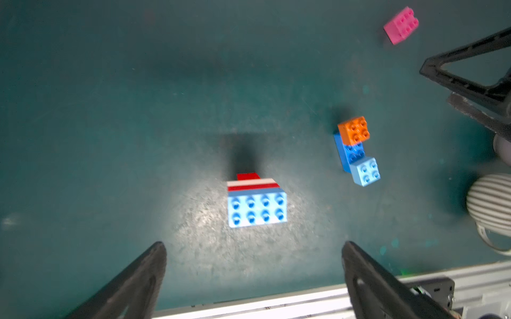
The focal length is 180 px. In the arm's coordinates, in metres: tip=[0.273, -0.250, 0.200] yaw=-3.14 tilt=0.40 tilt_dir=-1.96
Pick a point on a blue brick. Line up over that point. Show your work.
Blue brick: at (258, 206)
Spot straight below the gripper: (239, 197)
Gap right in the image ≈ 0.020 m
Gap up in the image ≈ -0.009 m
Image right, in the arm's axes = (cos(yaw), sin(yaw)) = (cos(-3.14), sin(-3.14)) = (-1.000, -0.002)
Image up, in the arm's axes = (-sin(yaw), cos(yaw)) = (0.002, -1.000)
Move = gap right × image right + gap up × image up = 0.020 × (-1.000, -0.002) + (-0.009) × (0.002, -1.000) = (-0.020, 0.009) m
Goal = tip + move = (0.273, -0.250) + (-0.020, 0.009) = (0.253, -0.241) m
Distance to move = √((-0.020)² + 0.009²) = 0.022 m
Lined up before moving (within 0.02 m)? 0.022 ≥ 0.02, so no
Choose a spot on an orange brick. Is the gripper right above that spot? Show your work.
Orange brick: at (354, 131)
Spot straight below the gripper: (239, 197)
Gap right in the image ≈ 0.170 m
Gap up in the image ≈ 0.067 m
Image right, in the arm's axes = (cos(yaw), sin(yaw)) = (cos(-3.14), sin(-3.14)) = (-1.000, -0.002)
Image up, in the arm's axes = (-sin(yaw), cos(yaw)) = (0.002, -1.000)
Move = gap right × image right + gap up × image up = 0.170 × (-1.000, -0.002) + 0.067 × (0.002, -1.000) = (-0.170, -0.067) m
Goal = tip + move = (0.273, -0.250) + (-0.170, -0.067) = (0.103, -0.317) m
Distance to move = √((-0.170)² + (-0.067)²) = 0.183 m
Lined up (within 0.02 m)? 0.183 ≥ 0.02, so no
